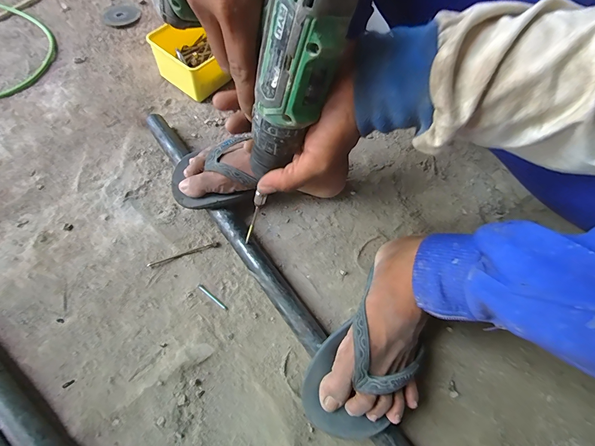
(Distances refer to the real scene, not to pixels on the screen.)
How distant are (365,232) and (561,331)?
0.278m

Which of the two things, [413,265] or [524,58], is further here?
[413,265]

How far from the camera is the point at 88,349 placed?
0.391 metres

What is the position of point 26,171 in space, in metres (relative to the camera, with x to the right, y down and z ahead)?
(-0.415, -0.079, 0.488)

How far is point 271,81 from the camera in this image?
0.218m

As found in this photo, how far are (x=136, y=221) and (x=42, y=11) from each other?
0.541 meters

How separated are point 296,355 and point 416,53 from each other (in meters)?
0.343

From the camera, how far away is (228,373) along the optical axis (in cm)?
38.4

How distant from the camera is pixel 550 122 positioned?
201 millimetres

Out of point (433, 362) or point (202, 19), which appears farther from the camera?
point (433, 362)

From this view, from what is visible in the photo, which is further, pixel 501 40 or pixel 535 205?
pixel 535 205

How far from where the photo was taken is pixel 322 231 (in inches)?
18.79

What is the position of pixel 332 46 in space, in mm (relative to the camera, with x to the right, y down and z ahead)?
(21, -108, 195)

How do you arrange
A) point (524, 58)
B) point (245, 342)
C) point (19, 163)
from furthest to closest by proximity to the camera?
1. point (19, 163)
2. point (245, 342)
3. point (524, 58)

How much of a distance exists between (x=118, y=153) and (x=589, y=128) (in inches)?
22.33

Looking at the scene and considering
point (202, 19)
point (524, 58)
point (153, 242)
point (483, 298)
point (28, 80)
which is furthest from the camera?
point (28, 80)

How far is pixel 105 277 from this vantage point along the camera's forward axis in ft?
1.406

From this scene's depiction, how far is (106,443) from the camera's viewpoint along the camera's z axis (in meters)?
0.354

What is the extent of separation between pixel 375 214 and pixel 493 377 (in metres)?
0.261

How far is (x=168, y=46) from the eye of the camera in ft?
1.805

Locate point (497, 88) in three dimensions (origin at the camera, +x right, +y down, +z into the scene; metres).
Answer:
(0.125, -0.084, 0.199)

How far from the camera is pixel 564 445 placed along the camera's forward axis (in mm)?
379

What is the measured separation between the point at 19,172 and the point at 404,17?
568 mm
